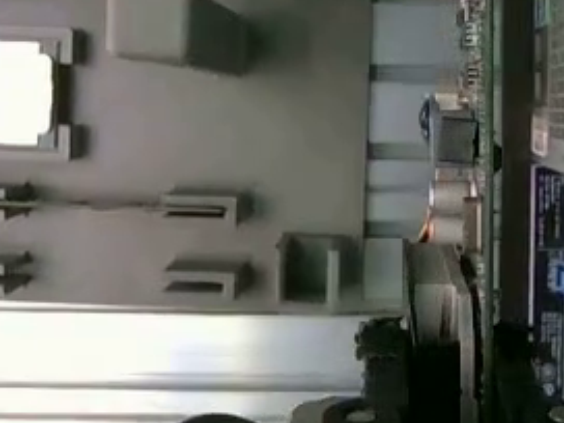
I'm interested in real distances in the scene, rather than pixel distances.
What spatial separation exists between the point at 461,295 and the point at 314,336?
0.290 metres

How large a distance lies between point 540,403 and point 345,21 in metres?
0.307

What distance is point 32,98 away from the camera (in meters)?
0.410

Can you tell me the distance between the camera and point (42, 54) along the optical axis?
16.06 inches

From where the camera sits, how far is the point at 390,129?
0.409 m

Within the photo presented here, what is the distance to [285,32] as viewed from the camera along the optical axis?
0.405 meters

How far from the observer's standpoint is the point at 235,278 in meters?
0.402

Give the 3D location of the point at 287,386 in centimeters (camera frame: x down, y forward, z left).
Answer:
(8.8, 43.3, -0.4)

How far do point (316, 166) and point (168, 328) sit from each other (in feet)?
0.372

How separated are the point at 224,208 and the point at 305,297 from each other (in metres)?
0.057

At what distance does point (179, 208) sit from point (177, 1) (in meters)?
0.145

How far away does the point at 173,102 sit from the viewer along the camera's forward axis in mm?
418

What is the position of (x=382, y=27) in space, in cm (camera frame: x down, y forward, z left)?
(-9.3, 40.4, -5.1)

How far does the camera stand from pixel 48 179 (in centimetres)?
43.1

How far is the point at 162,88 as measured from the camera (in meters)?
0.417

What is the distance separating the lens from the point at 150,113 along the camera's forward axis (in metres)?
0.420

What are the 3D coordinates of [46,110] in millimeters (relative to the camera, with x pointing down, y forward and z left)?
(-49, 410, 112)
